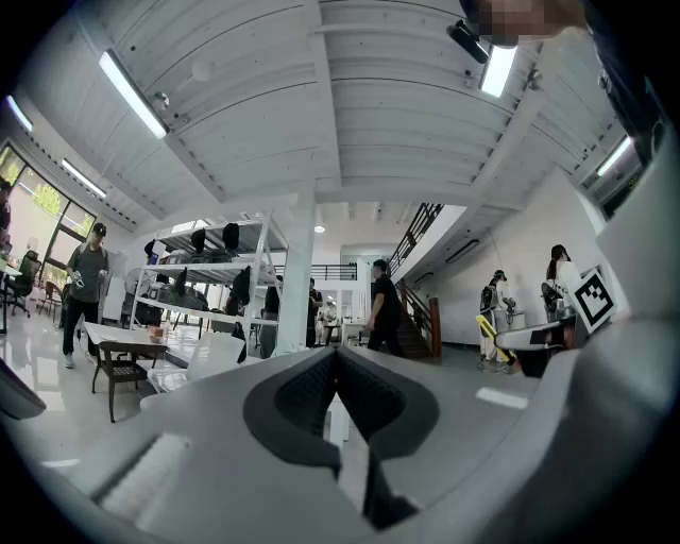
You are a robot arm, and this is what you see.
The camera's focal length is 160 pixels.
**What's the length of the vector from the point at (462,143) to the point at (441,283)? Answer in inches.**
176.3 inches.

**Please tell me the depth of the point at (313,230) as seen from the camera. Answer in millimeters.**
1935 millimeters.

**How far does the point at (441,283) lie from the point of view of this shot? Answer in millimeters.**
4801 millimeters.

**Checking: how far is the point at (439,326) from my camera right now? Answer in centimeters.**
310.2 centimeters.

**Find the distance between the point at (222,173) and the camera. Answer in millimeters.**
1784 millimeters.

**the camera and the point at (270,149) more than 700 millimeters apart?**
Yes.

